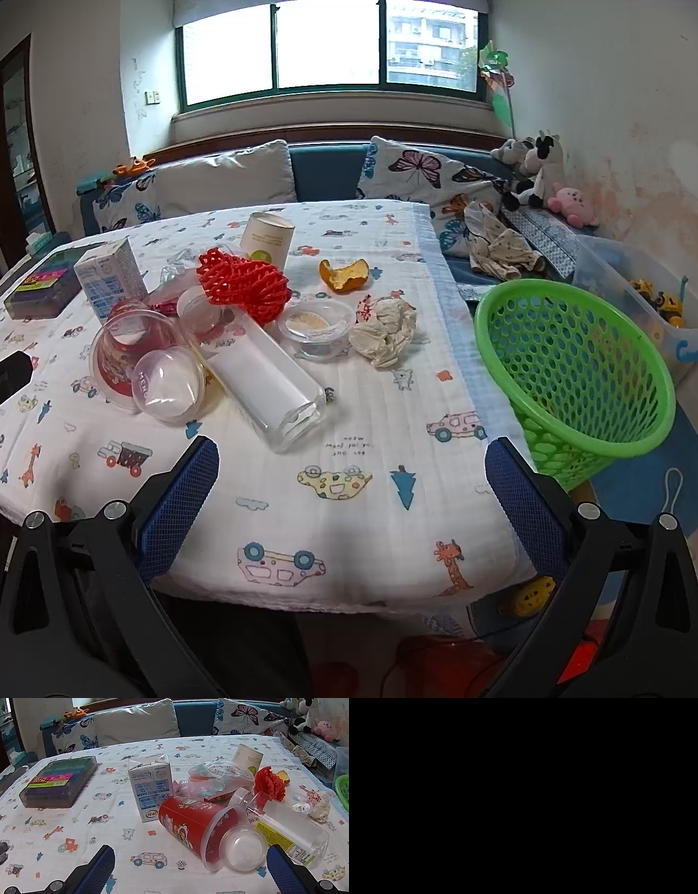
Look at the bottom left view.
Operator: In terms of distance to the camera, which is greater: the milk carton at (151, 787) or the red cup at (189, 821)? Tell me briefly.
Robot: Farther: the milk carton
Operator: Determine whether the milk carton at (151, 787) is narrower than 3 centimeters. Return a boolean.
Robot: false
